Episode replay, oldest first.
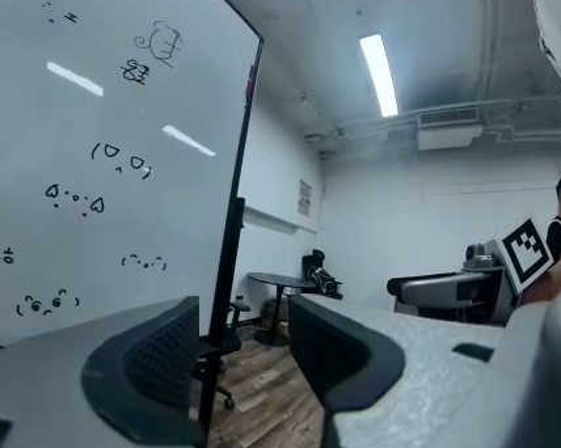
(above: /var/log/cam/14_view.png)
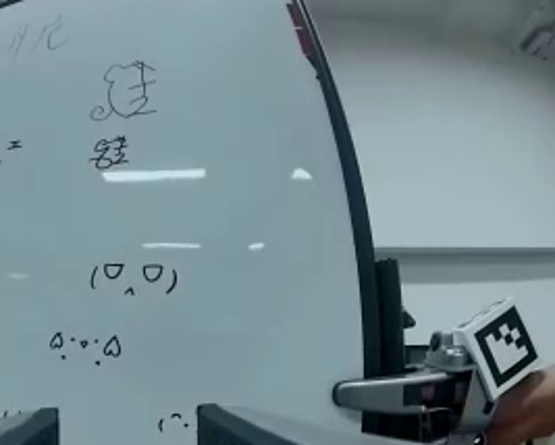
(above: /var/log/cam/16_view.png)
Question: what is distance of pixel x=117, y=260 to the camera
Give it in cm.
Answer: 30

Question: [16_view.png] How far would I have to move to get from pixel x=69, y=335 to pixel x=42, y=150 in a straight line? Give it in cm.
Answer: 25

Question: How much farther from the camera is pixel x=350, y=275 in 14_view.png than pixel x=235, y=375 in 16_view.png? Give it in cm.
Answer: 316

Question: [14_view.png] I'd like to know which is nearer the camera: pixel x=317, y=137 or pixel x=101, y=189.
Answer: pixel x=101, y=189

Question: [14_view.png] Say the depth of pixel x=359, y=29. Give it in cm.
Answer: 159

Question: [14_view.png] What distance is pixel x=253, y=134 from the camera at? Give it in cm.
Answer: 226

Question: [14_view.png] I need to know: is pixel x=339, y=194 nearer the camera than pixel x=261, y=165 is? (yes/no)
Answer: No

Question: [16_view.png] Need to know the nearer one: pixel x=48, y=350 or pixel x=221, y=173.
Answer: pixel x=48, y=350

